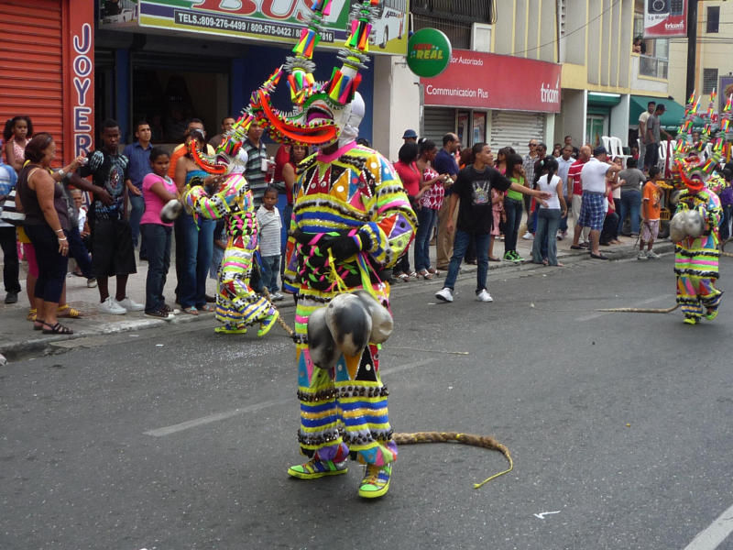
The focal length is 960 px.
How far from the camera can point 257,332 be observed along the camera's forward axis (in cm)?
958

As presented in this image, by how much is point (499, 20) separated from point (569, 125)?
5606 millimetres

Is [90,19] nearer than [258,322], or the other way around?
[258,322]

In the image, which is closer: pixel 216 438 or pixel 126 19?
pixel 216 438

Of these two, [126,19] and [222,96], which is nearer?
[126,19]

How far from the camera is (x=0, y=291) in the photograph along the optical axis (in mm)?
11062

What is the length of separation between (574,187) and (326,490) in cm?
1363

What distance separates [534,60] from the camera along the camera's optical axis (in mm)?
25672

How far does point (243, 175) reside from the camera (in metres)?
10.1

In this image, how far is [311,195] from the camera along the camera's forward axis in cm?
500

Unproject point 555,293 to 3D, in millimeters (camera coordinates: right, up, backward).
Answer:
(2471, -245, -12562)

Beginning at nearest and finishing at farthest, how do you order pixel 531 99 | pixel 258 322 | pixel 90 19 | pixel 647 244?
pixel 258 322, pixel 90 19, pixel 647 244, pixel 531 99

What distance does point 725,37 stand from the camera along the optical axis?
46.0 metres

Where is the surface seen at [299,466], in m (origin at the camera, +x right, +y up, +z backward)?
(-0.37, -1.04, -5.22)

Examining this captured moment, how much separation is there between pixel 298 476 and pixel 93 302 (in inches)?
245

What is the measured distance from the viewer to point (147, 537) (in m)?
4.36

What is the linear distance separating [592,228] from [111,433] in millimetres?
12320

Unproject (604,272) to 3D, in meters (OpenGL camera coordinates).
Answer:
(3.73, 0.04, -15.07)

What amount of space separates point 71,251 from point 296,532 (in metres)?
7.28

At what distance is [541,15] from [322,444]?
24.5m

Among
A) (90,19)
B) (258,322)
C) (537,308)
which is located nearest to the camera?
(258,322)

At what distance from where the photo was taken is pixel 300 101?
4.99 metres

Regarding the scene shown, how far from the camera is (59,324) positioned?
9.08m
